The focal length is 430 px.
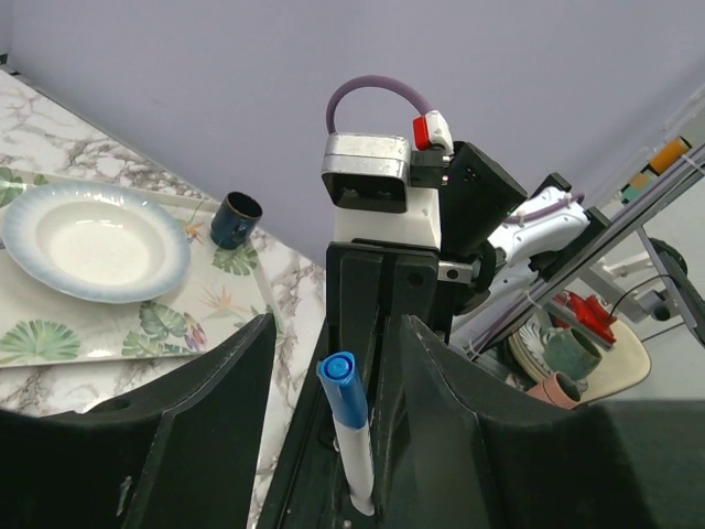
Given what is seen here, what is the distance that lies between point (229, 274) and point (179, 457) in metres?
0.64

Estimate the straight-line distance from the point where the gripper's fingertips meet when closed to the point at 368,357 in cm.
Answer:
7.5

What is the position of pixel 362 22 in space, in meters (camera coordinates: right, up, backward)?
(0.012, 0.385, -0.668)

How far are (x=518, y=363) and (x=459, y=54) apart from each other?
25.61 inches

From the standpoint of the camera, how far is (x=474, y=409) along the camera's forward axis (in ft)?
0.22

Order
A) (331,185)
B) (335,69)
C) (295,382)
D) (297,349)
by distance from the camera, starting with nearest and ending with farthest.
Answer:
(331,185) < (295,382) < (297,349) < (335,69)

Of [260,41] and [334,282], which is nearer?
[334,282]

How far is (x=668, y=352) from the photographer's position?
2.46 m

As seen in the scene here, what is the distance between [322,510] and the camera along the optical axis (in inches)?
19.99

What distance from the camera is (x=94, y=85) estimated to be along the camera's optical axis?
77.5 centimetres

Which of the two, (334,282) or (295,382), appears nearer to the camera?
(334,282)

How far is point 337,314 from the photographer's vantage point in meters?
0.24

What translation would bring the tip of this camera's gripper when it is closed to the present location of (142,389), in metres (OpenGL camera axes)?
(-0.036, -0.005, 0.065)

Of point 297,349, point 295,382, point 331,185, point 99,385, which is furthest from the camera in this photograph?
point 297,349

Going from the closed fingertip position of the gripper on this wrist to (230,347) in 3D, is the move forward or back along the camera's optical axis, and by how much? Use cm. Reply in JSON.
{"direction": "back", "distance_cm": 4.0}

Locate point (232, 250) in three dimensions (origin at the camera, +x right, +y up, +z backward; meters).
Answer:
(-0.206, 0.032, -0.724)

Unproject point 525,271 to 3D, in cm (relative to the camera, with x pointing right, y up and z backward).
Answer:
(21.4, -0.2, -54.1)

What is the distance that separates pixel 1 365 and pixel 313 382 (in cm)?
36.5

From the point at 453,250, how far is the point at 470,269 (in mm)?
70

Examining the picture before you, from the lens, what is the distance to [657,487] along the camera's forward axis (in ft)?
0.10

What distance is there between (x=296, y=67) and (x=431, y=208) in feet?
1.91

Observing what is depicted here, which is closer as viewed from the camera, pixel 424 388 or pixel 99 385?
pixel 424 388

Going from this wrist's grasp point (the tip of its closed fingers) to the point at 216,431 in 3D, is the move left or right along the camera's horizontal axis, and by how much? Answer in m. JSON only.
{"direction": "left", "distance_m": 0.021}

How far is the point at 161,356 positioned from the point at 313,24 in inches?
21.39

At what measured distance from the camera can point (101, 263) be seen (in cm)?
54.6

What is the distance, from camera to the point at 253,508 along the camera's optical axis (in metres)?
0.47

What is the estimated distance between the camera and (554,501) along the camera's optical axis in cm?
4.1
